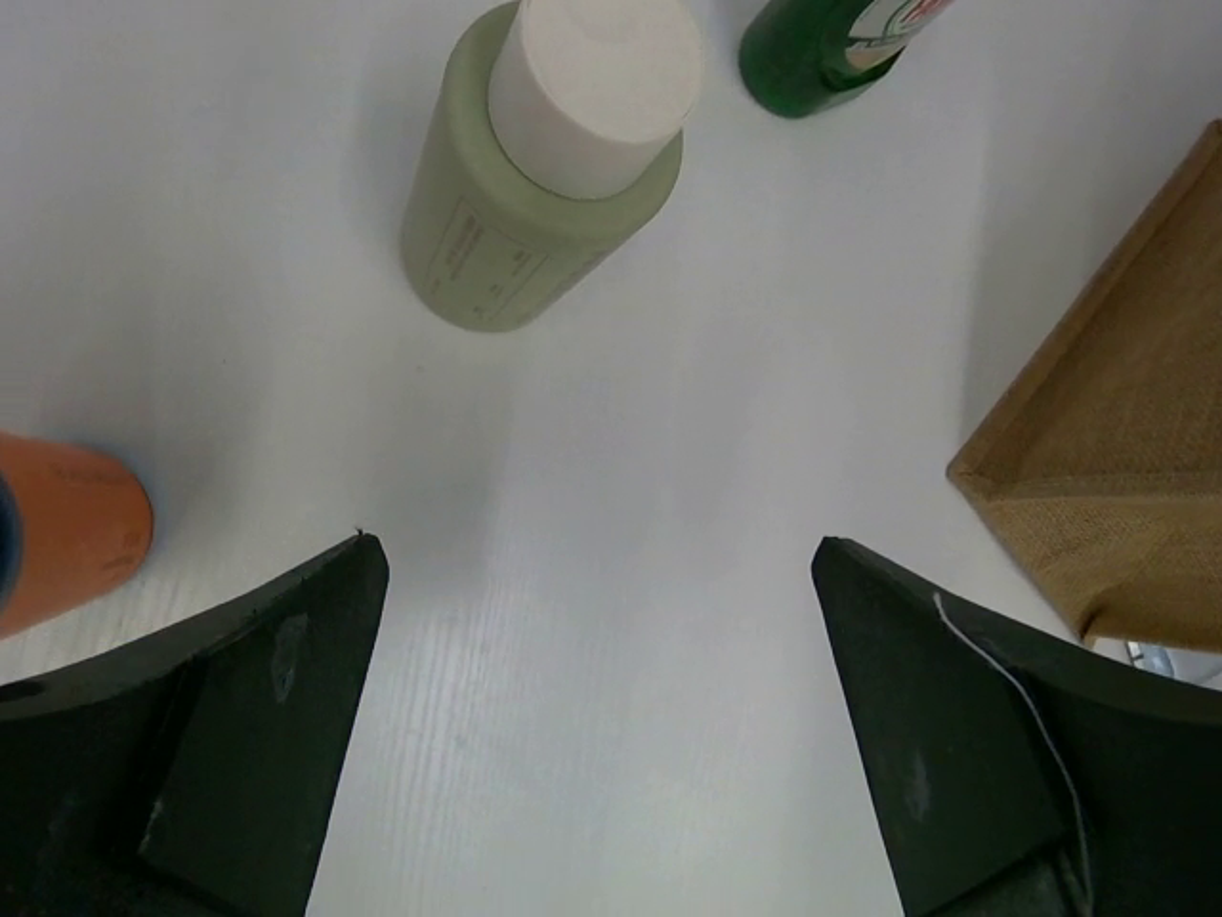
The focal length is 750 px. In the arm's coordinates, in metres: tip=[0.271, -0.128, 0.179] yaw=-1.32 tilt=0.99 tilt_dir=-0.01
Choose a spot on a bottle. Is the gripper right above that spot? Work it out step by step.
Bottle: pixel (554, 144)
Spot straight below the gripper: (459, 541)
Gap right in the image: about -0.005 m (measured in the arm's xy plane; from this camera angle, the point appears right of the landing spot)
Gap up in the image: about 0.098 m
Image right, in the arm's axes = (cos(yaw), sin(yaw)) = (cos(-1.32), sin(-1.32)) = (0.248, -0.969)
Image up, in the arm's axes = (-sin(yaw), cos(yaw)) = (0.969, 0.248)
Move = gap right * image right + gap up * image up = -0.005 * (0.248, -0.969) + 0.098 * (0.969, 0.248) = (0.094, 0.029) m
New position = tip + move = (0.271, -0.128) + (0.094, 0.029) = (0.365, -0.099) m
Distance to move = sqrt(0.094^2 + 0.029^2) = 0.098 m
Lined up (within 0.02 m)? 0.098 >= 0.02, so no
